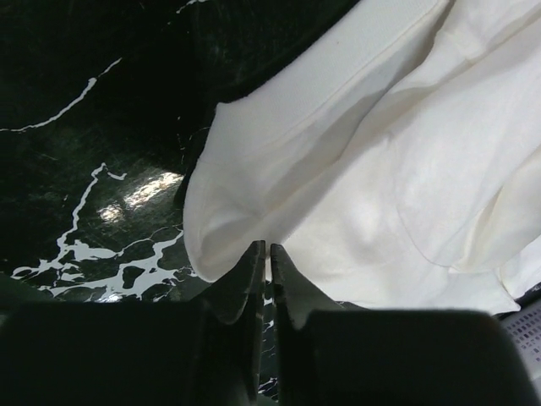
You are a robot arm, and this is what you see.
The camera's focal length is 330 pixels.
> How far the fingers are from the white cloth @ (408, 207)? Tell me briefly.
Roughly 100 mm.
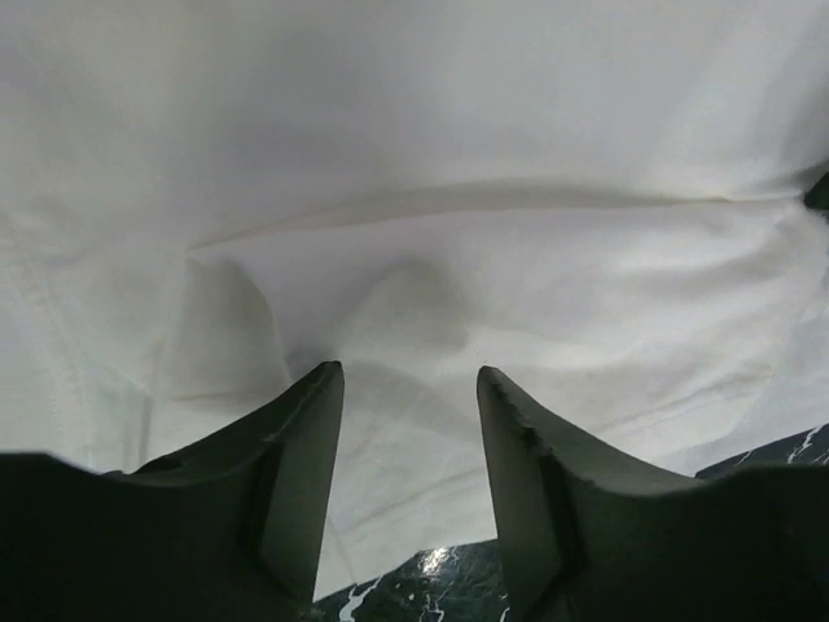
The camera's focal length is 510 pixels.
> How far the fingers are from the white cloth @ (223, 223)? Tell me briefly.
Roughly 67 mm.
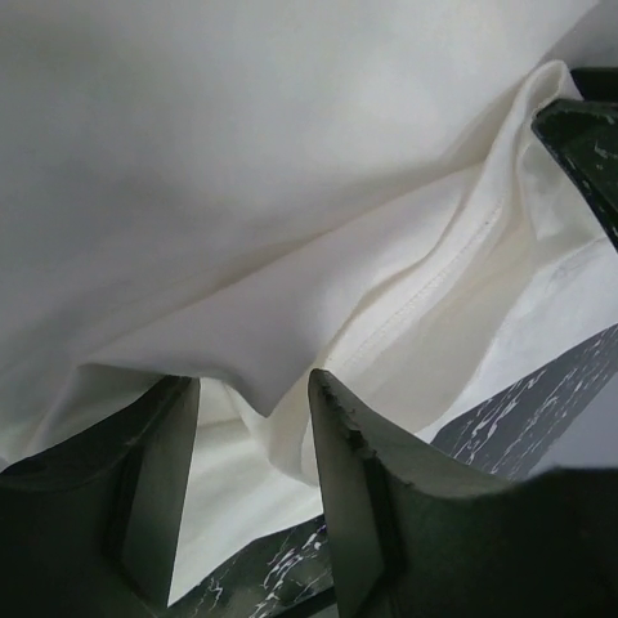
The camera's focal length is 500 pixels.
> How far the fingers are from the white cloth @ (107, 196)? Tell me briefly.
Roughly 72 mm.
